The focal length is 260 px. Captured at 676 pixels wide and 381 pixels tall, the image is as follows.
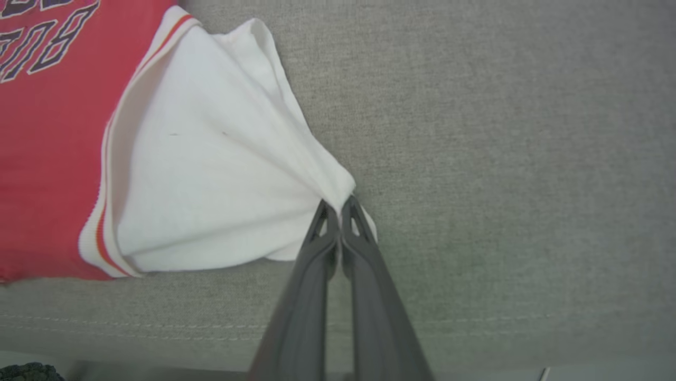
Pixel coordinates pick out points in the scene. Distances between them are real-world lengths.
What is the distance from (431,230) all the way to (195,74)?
0.443ft

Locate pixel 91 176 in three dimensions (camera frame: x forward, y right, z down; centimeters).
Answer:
(12.7, -12.5, -0.5)

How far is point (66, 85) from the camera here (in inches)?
5.70

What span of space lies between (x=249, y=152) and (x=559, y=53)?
0.168 metres

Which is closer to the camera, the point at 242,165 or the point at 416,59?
the point at 242,165

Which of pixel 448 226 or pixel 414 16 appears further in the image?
pixel 414 16

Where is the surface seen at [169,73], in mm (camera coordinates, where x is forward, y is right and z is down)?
(131, -86, -59)

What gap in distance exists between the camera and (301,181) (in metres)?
0.110

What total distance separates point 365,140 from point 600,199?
0.369ft

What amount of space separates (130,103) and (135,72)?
0.80 inches

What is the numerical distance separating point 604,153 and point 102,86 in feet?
0.869

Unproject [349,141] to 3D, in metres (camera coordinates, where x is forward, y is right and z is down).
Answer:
(0.126, 0.007, -0.023)

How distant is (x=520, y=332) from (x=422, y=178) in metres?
0.080

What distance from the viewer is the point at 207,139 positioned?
0.392 ft

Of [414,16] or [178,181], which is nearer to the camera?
[178,181]

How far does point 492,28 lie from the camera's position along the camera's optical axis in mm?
139

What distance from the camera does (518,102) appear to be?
12.5cm

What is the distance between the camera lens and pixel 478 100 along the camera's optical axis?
0.127 metres

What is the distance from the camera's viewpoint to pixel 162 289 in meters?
0.126

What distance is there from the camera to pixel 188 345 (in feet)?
0.398

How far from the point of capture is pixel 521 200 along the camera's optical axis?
115 millimetres
